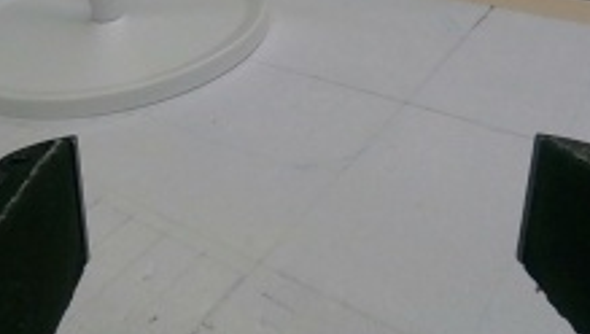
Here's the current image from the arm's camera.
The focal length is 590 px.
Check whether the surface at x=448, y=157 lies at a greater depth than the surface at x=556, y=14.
No.

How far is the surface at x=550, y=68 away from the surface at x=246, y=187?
Around 0.176 meters.

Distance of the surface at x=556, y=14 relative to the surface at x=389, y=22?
Around 0.099 meters, point to point.

